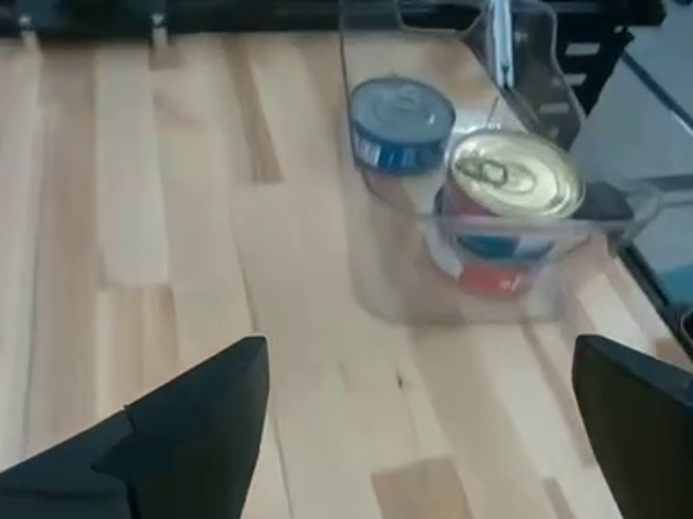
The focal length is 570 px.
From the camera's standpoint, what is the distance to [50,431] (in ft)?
0.980

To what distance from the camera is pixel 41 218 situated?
15.32 inches

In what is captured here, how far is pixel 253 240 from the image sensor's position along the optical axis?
0.396 metres

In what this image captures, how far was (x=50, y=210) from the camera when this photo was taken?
39.5 centimetres

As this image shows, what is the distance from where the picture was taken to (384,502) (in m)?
0.292

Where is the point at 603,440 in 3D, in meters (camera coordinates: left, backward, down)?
(-0.043, -0.092, 0.030)

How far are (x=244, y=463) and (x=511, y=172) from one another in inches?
11.88

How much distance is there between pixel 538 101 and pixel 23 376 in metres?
0.463

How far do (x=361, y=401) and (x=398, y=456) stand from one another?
0.122ft

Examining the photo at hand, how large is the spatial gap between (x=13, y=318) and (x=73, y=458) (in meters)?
0.321

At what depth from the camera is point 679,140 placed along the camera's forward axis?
1.963 meters

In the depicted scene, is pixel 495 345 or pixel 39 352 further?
pixel 495 345

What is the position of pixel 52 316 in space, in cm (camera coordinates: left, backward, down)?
(17.2, -34.2, 3.4)

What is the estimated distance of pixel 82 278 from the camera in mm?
362

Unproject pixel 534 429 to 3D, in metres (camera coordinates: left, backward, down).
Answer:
(-0.110, -0.327, 0.099)

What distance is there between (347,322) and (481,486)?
0.406ft

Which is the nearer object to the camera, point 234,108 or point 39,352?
point 39,352

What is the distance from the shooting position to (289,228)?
40.7cm

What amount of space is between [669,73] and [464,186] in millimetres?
2401

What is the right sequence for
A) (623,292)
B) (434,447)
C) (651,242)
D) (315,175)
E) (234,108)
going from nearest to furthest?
(434,447) → (623,292) → (315,175) → (234,108) → (651,242)

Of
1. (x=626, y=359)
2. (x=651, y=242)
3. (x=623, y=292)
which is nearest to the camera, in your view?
(x=626, y=359)

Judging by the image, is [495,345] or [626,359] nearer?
[626,359]

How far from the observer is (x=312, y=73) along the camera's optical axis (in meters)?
0.536
